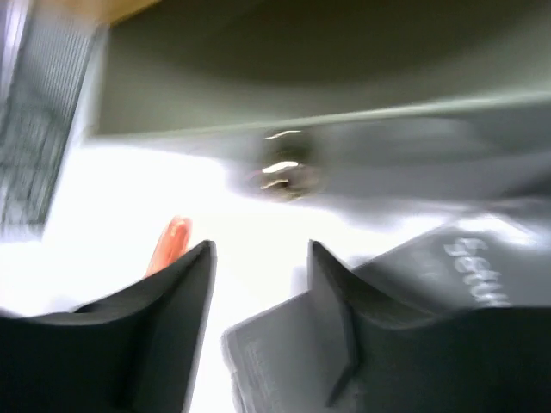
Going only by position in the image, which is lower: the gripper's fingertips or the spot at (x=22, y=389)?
the spot at (x=22, y=389)
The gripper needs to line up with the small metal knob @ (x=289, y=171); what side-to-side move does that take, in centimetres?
right: 1.1 centimetres
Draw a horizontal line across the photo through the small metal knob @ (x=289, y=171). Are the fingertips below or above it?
below
